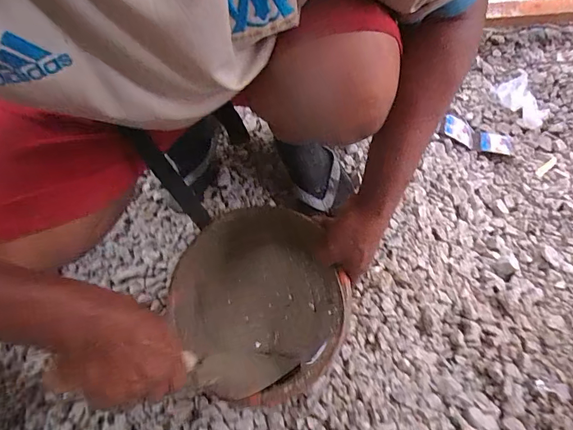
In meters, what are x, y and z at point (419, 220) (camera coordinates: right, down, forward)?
(0.273, 0.012, 0.773)

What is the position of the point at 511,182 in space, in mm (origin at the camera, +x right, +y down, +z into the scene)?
(563, -81, 925)

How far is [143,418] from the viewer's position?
65.6 centimetres

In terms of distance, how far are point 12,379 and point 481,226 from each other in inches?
47.59

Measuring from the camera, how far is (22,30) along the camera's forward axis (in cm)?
23.9

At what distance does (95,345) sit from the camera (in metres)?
0.359

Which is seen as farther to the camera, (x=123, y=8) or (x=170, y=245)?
(x=170, y=245)

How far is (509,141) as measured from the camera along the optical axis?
983 millimetres

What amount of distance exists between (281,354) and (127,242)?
1.637 feet

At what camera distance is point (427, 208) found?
0.800m

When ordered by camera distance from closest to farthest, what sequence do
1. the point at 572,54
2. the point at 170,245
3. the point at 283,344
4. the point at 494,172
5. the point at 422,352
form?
1. the point at 283,344
2. the point at 422,352
3. the point at 170,245
4. the point at 494,172
5. the point at 572,54

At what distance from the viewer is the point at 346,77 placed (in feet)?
1.112

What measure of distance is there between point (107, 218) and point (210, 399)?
32.1cm

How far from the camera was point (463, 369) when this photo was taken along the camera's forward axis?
700 millimetres

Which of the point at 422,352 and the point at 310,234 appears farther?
the point at 422,352

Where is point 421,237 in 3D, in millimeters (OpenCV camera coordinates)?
(273, 45, 762)

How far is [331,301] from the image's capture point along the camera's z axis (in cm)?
55.2

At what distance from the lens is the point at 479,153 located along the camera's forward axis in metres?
0.948

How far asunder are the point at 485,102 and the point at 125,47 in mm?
1028

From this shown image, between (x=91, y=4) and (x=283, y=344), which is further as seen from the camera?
(x=283, y=344)

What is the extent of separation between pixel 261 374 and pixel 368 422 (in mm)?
189

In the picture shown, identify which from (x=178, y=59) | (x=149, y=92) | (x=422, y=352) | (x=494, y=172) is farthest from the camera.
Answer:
(x=494, y=172)

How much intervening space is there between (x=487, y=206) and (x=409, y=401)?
1.632ft
